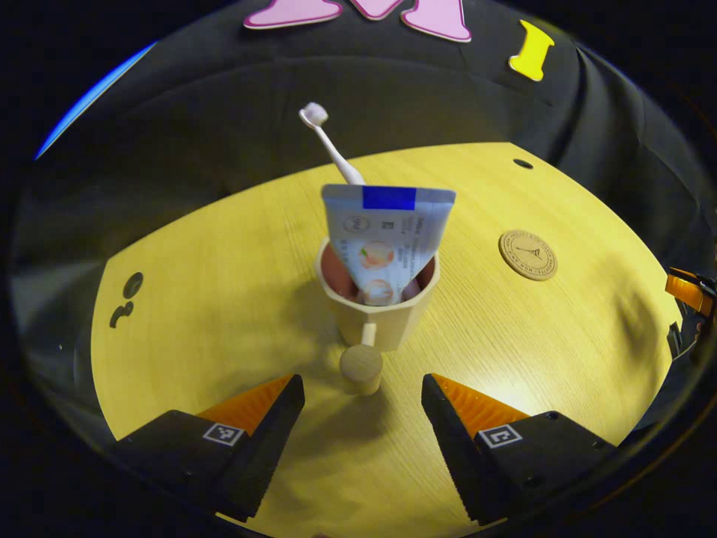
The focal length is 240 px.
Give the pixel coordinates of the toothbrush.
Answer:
[331,143]

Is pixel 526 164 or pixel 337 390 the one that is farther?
pixel 526 164

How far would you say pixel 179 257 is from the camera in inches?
11.50

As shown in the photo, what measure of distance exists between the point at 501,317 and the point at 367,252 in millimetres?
197

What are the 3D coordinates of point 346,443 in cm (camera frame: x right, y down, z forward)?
(-1.1, 16.5, 15.0)

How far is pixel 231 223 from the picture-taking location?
32.7 cm

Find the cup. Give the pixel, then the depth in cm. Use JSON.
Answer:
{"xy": [382, 314], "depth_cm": 12.5}

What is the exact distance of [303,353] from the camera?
8.09 inches

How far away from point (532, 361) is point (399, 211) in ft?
0.752

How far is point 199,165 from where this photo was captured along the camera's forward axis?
0.894 ft

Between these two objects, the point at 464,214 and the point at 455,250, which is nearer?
the point at 455,250

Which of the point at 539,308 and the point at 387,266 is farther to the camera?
the point at 539,308

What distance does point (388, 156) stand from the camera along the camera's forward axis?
437 millimetres

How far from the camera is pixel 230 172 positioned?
320 mm

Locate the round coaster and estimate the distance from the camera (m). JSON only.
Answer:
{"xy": [528, 255], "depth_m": 0.263}

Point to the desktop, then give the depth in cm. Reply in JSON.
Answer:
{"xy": [224, 299], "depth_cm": 24.4}

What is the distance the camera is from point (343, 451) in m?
0.144

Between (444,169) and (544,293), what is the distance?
31.0cm

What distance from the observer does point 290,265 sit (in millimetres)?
270

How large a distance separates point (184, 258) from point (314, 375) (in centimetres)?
27.5

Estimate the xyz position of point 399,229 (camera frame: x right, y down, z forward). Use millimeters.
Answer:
(16, -17, 89)
